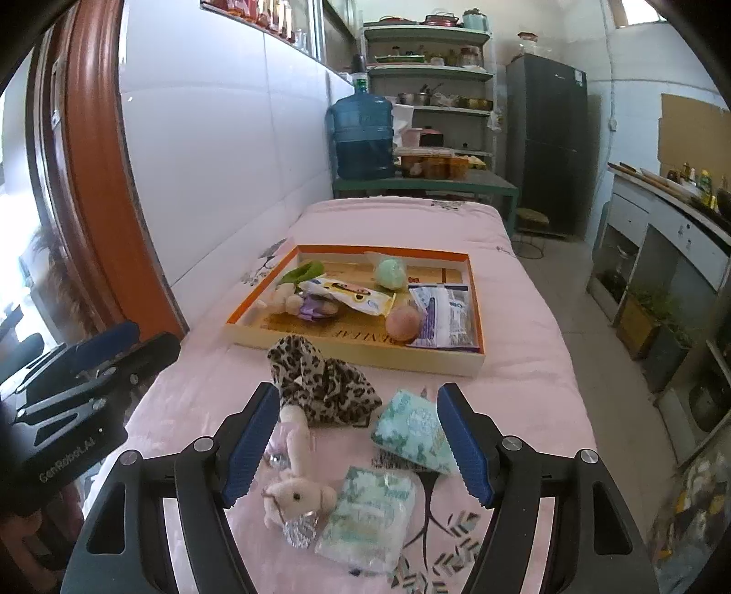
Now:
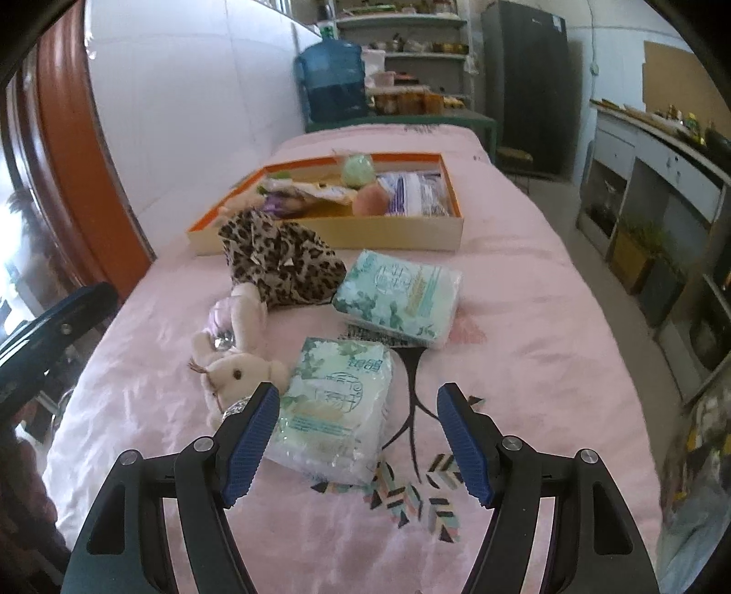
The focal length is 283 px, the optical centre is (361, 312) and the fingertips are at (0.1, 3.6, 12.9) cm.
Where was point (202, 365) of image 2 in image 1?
[265, 487]
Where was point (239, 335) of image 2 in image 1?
[294, 461]
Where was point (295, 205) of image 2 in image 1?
[332, 309]
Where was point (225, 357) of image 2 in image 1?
[284, 480]
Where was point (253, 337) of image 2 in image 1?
[306, 463]
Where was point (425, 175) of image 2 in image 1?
[453, 290]
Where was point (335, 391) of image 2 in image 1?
[373, 514]
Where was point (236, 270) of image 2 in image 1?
[284, 391]
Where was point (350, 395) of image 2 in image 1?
[384, 518]
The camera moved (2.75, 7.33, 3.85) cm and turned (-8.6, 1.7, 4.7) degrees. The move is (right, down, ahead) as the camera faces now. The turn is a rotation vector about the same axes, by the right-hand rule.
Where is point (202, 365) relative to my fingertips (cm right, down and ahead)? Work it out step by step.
Match in image 1: (265, 487)
Lens distortion: too large to triangulate
Estimated depth ≈ 16.4 cm
Right of the camera ≈ -10.5 cm
Down from the camera ≈ 3.5 cm
Offset = (right, down, depth) - fingertips = (-10.5, 3.5, 16.4) - (0.1, 3.6, 12.9) = (-10.6, -0.1, 3.5) cm
Would the fingertips close on that exact spot? no
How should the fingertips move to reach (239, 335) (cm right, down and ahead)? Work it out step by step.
Match in image 1: (294, 461)
Lens distortion: too large to triangulate
Estimated depth ≈ 16.1 cm
Right of the camera ≈ -7.4 cm
Down from the camera ≈ 1.4 cm
Offset = (right, down, depth) - fingertips = (-7.4, 1.4, 16.1) - (0.1, 3.6, 12.9) = (-7.5, -2.2, 3.2) cm
Would the fingertips close on that exact spot? no
